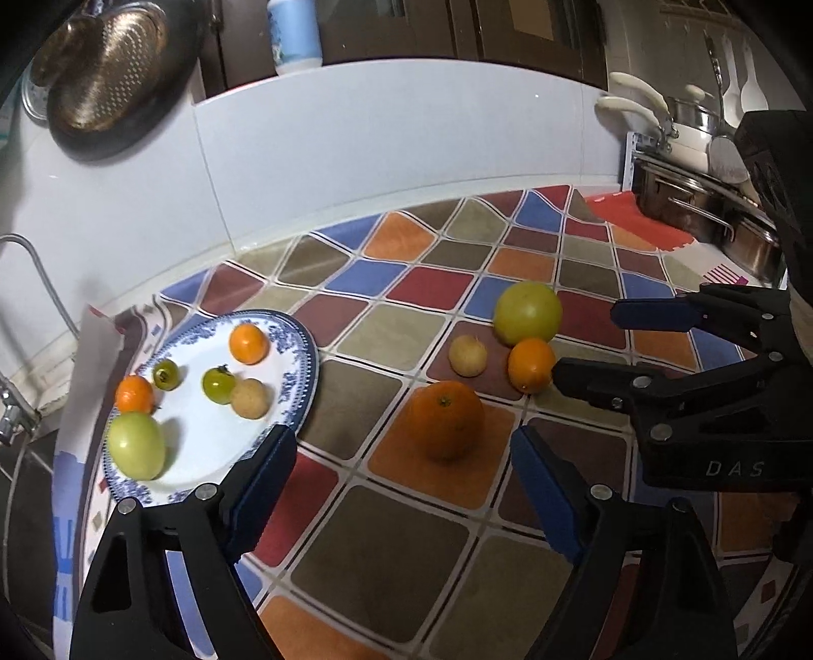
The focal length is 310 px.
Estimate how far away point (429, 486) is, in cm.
15.3
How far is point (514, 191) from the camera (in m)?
0.401
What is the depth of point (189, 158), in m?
0.249
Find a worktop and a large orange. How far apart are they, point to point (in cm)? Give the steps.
Worktop: at (386, 549), depth ≈ 12.8 cm
Large orange: at (447, 419), depth ≈ 14.8 cm
Offset across the image ≈ 6.9 cm
Depth offset = 14.8 − 12.8 = 2.0 cm
Total distance = √(offset across the image² + depth offset²) = √(6.9² + 2.0²) = 7.2 cm
